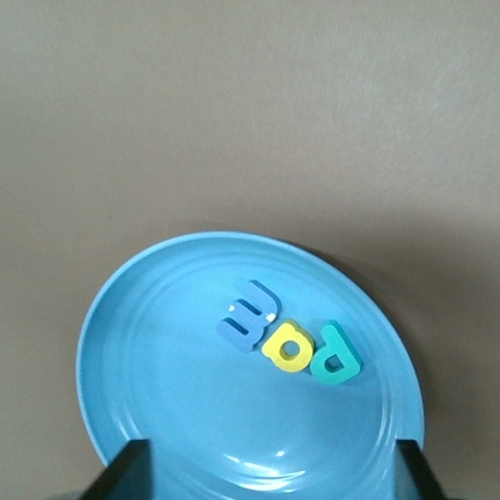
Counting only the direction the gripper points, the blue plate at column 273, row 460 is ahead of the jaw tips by ninety-nine millimetres.
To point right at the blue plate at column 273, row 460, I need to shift seven millimetres to the left and fifty-three millimetres down.
